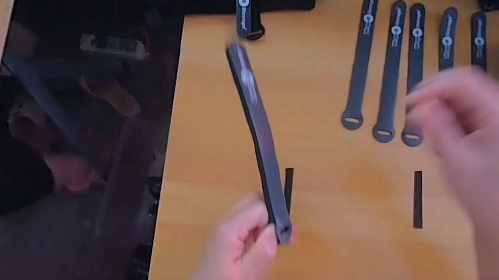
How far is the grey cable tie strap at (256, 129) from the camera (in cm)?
27.7
